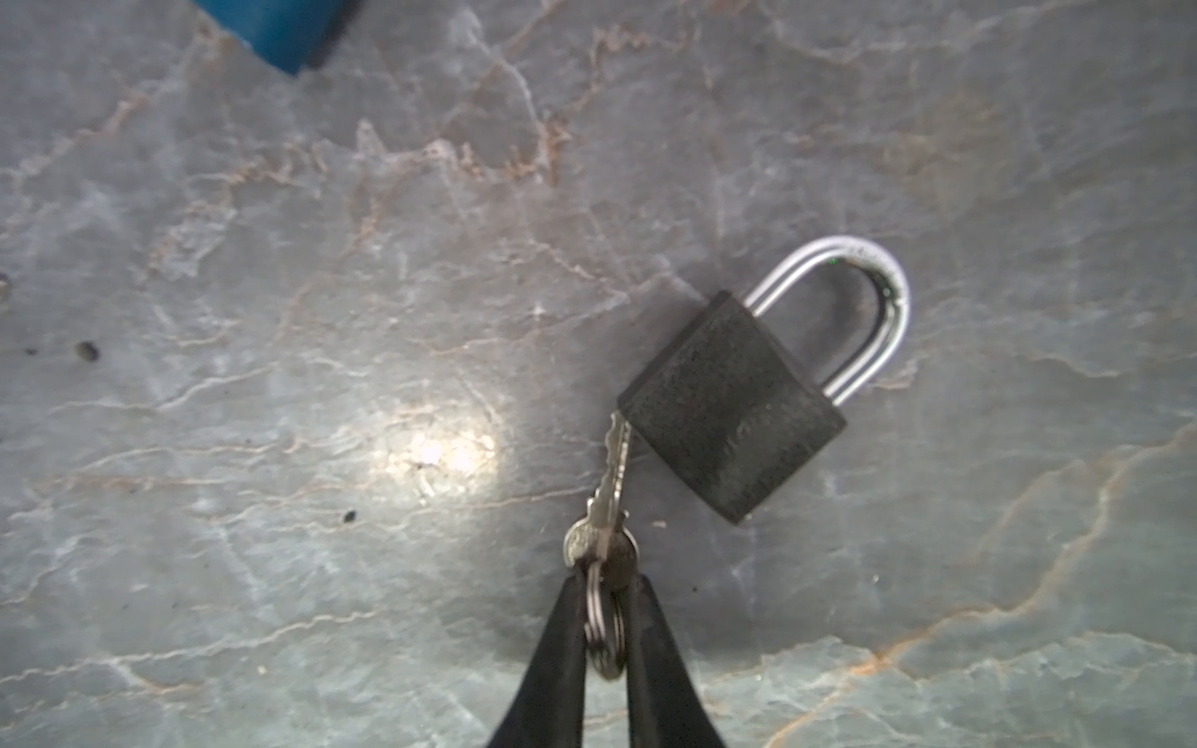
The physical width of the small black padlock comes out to three centimetres.
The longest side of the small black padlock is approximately five centimetres.
